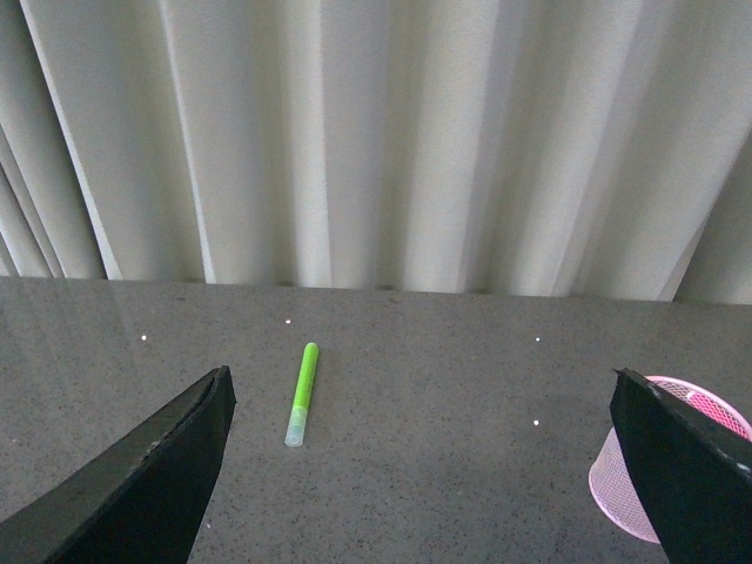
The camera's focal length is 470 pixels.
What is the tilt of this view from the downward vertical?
About 58 degrees.

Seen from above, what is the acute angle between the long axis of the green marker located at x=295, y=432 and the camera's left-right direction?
About 89 degrees.

